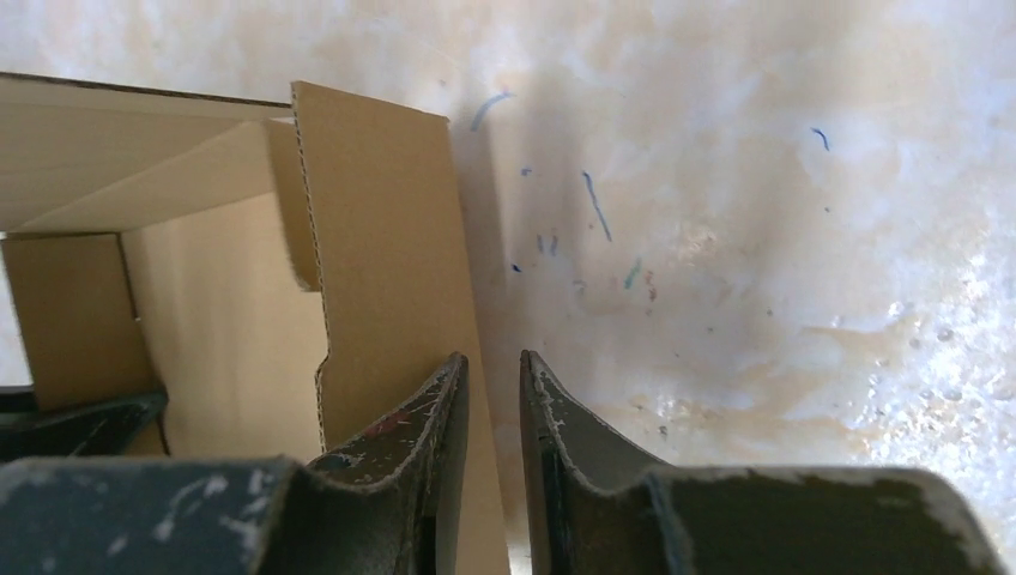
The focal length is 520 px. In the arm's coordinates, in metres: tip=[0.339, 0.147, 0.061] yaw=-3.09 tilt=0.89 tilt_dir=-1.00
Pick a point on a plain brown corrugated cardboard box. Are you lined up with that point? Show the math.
Plain brown corrugated cardboard box: pixel (163, 186)
Going straight down, the gripper lands at: (562, 334)
Offset right in the picture: about -0.173 m
Offset up in the picture: about 0.056 m
Picture right, in the arm's axes = (cos(yaw), sin(yaw)) = (cos(-3.09), sin(-3.09)) = (-0.999, -0.052)
Picture up, in the arm's axes = (-sin(yaw), cos(yaw)) = (0.052, -0.999)
Move = offset right * picture right + offset up * picture up = -0.173 * (-0.999, -0.052) + 0.056 * (0.052, -0.999) = (0.176, -0.047) m
Target = tip + move = (0.339, 0.147) + (0.176, -0.047) = (0.515, 0.100) m
Distance to move = sqrt(0.176^2 + (-0.047)^2) = 0.182 m
Lined up (within 0.02 m)? 0.182 >= 0.02, so no
